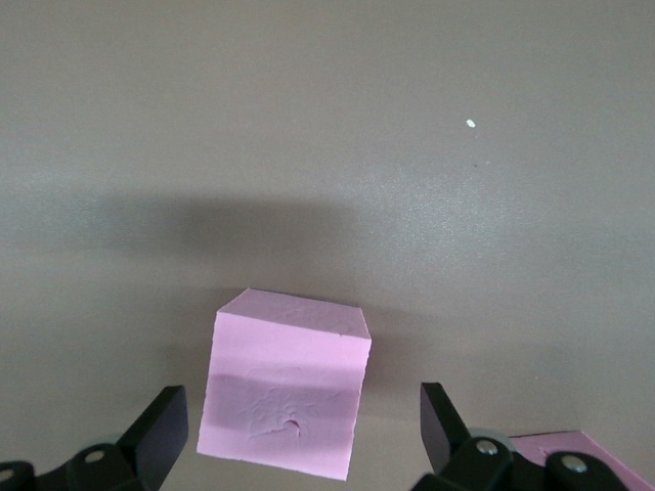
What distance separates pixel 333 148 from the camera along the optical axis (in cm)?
20.9

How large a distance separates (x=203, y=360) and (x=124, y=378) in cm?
4.5

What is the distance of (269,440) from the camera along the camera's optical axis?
0.16 meters

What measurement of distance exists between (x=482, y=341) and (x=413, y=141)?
11.4 cm

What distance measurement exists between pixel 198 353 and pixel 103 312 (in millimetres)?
55

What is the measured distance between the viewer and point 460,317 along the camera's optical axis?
21.4cm

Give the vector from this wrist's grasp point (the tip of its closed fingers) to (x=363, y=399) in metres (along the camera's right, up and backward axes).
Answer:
(0.029, -0.024, -0.053)

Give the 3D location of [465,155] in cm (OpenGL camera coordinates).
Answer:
(7.2, 4.8, -20.9)

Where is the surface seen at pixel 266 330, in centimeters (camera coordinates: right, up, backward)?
(-2.5, -3.3, -15.8)

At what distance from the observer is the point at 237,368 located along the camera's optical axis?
6.22 inches

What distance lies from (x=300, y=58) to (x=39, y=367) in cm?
21.8

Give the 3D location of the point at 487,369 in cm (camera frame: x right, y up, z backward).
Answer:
(8.6, -6.7, -21.6)

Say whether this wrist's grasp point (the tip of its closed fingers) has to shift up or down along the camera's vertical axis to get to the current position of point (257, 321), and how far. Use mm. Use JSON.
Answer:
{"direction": "up", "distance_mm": 30}

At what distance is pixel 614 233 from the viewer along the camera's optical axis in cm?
21.2

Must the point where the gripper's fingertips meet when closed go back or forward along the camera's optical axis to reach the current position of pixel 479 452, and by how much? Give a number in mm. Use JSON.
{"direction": "back", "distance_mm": 62}

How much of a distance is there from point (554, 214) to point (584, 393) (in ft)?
0.33

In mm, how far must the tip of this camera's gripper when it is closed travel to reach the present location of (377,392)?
68

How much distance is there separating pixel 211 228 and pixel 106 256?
5.8 centimetres

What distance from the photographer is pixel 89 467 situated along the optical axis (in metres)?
0.10

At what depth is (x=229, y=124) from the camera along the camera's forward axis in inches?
8.18

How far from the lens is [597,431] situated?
21.9 centimetres

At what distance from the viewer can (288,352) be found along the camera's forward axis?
0.518 feet
